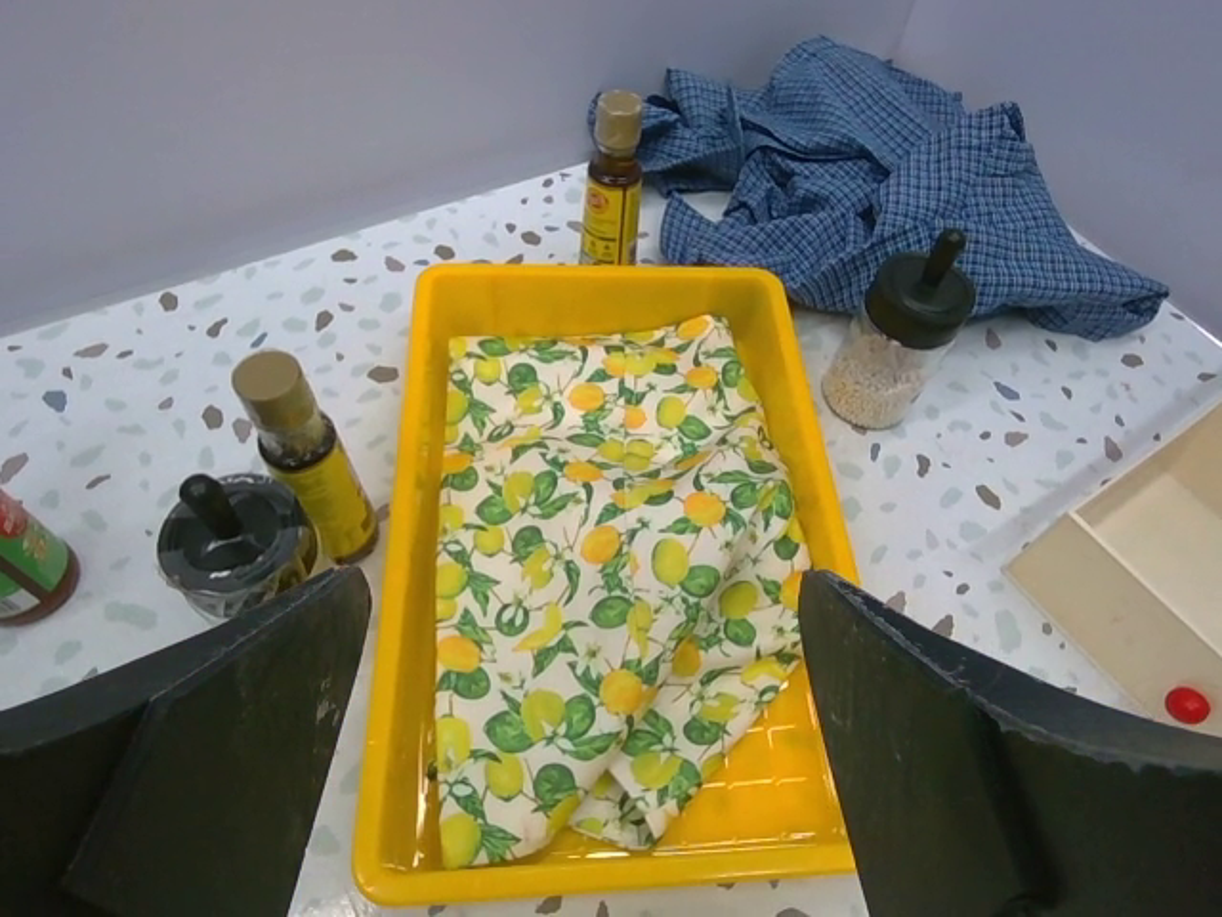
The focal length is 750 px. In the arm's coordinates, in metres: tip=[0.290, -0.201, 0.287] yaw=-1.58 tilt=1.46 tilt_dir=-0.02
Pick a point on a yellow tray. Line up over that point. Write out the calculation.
Yellow tray: pixel (766, 820)
Going straight down, the gripper lands at: (570, 819)
Error right in the image ≈ 0.100 m
Error up in the image ≈ 0.004 m
Image right, in the arm's axes = (cos(yaw), sin(yaw)) = (cos(-1.58), sin(-1.58)) = (-0.009, -1.000)
Image up, in the arm's axes = (-sin(yaw), cos(yaw)) = (1.000, -0.009)
Move = error right × image right + error up × image up = 0.100 × (-0.009, -1.000) + 0.004 × (1.000, -0.009) = (0.003, -0.100) m
Target = tip + move = (0.290, -0.201) + (0.003, -0.100) = (0.293, -0.301) m
Distance to move = √(0.003² + (-0.100)²) = 0.100 m
Lined up before moving (within 0.02 m)? 0.100 ≥ 0.02, so no
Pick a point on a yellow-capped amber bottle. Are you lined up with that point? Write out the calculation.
Yellow-capped amber bottle: pixel (613, 186)
Going straight down, the gripper lands at: (570, 819)
Error right in the image ≈ 0.015 m
Error up in the image ≈ 0.368 m
Image right, in the arm's axes = (cos(yaw), sin(yaw)) = (cos(-1.58), sin(-1.58)) = (-0.009, -1.000)
Image up, in the arm's axes = (-sin(yaw), cos(yaw)) = (1.000, -0.009)
Move = error right × image right + error up × image up = 0.015 × (-0.009, -1.000) + 0.368 × (1.000, -0.009) = (0.368, -0.018) m
Target = tip + move = (0.290, -0.201) + (0.368, -0.018) = (0.658, -0.219) m
Distance to move = √(0.368² + (-0.018)²) = 0.368 m
Lined up (within 0.02 m)? 0.368 ≥ 0.02, so no
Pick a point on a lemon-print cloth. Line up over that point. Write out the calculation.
Lemon-print cloth: pixel (621, 554)
Going straight down, the gripper lands at: (570, 819)
Error right in the image ≈ 0.022 m
Error up in the image ≈ 0.122 m
Image right, in the arm's axes = (cos(yaw), sin(yaw)) = (cos(-1.58), sin(-1.58)) = (-0.009, -1.000)
Image up, in the arm's axes = (-sin(yaw), cos(yaw)) = (1.000, -0.009)
Move = error right × image right + error up × image up = 0.022 × (-0.009, -1.000) + 0.122 × (1.000, -0.009) = (0.122, -0.023) m
Target = tip + move = (0.290, -0.201) + (0.122, -0.023) = (0.412, -0.224) m
Distance to move = √(0.122² + (-0.023)²) = 0.124 m
Lined up before moving (within 0.02 m)? 0.124 ≥ 0.02, so no
